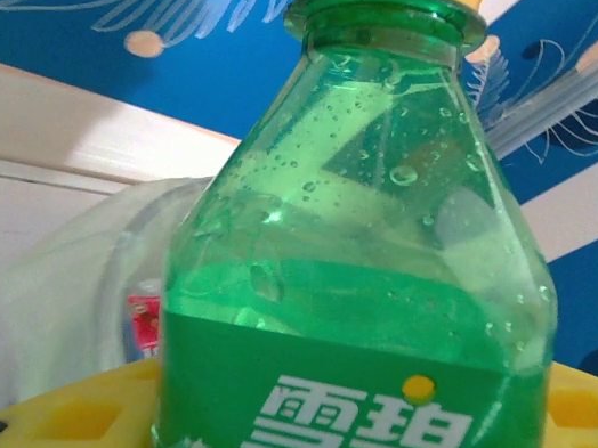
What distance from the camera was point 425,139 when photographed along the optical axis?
0.070m

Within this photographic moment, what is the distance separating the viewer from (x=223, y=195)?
2.78 inches

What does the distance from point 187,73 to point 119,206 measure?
11.59 inches

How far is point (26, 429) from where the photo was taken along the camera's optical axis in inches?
2.56

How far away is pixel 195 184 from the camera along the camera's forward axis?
1.039 feet

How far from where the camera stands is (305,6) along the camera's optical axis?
3.26 inches

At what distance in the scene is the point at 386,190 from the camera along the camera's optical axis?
66 millimetres

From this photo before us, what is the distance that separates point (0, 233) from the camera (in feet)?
1.629

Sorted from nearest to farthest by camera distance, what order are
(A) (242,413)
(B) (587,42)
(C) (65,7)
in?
(A) (242,413), (C) (65,7), (B) (587,42)

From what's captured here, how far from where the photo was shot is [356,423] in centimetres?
5.4

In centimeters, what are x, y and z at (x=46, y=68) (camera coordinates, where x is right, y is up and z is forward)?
(-26.0, 16.0, 46.4)

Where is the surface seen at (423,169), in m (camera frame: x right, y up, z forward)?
(0.019, 0.008, 0.067)

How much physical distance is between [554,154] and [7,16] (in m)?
0.795

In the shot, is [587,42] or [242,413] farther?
[587,42]

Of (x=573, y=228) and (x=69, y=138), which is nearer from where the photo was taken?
(x=69, y=138)

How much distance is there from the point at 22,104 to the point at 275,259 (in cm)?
54.6

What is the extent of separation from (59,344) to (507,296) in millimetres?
216

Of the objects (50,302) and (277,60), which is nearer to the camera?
(50,302)

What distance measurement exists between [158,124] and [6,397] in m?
0.334

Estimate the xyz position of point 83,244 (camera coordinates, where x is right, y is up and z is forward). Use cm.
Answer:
(-11.9, -1.1, 25.4)

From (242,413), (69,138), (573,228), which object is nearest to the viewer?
(242,413)

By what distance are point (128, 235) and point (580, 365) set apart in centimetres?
73.1

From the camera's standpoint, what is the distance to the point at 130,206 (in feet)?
0.899
